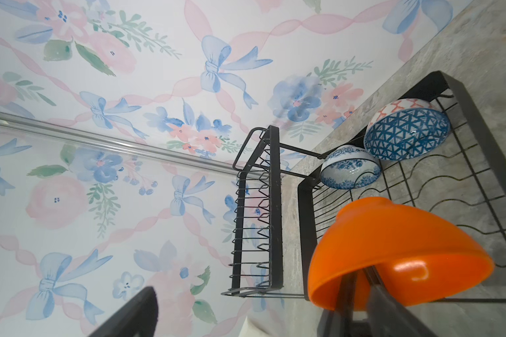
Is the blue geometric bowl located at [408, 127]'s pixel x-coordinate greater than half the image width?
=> Yes.
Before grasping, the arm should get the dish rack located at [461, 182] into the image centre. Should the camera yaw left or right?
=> Right.
